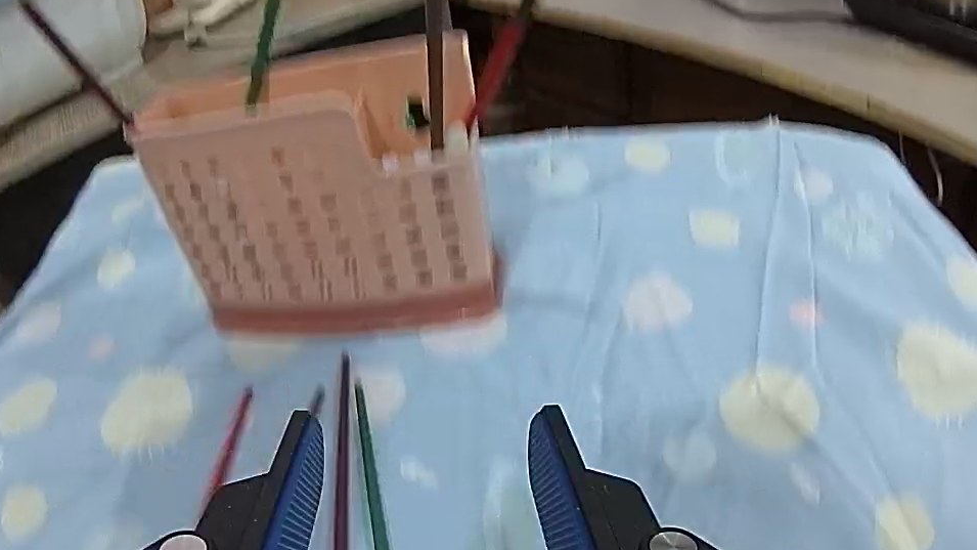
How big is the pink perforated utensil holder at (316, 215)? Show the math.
Real size ≈ 16.0 cm
Edge pixels: (288, 62), (336, 333)
Apparent size = √((336 - 288)² + (333 - 62)²) = 275 px
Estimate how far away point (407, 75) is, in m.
0.33
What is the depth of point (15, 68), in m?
0.63
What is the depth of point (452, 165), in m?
0.30
